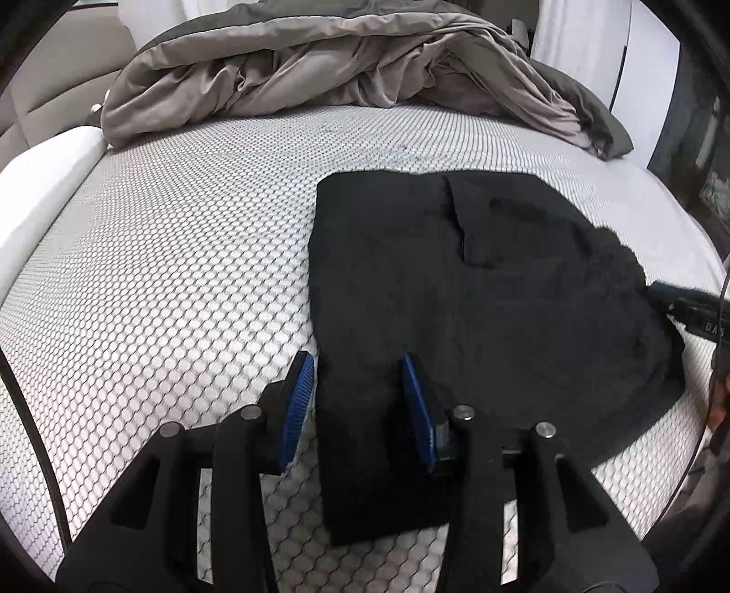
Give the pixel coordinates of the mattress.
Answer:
(183, 274)

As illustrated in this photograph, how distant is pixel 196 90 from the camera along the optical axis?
0.422 meters

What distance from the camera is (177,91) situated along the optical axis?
408mm

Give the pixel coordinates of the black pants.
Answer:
(479, 297)

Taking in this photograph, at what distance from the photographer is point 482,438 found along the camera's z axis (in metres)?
0.063

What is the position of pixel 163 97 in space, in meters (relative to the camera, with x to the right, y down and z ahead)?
(-0.448, -0.453, 0.405)

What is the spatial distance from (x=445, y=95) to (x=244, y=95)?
0.481 metres

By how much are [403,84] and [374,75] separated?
73 millimetres

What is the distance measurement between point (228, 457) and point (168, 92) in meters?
0.724

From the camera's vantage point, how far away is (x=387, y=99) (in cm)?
55.0

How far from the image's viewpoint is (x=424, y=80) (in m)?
0.511

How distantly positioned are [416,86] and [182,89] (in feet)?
1.773

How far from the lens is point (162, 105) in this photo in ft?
1.381

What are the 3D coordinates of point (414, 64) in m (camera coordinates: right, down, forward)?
(0.125, -0.519, 0.468)

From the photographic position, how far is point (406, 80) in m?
0.510

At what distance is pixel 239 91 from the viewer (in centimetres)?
44.9
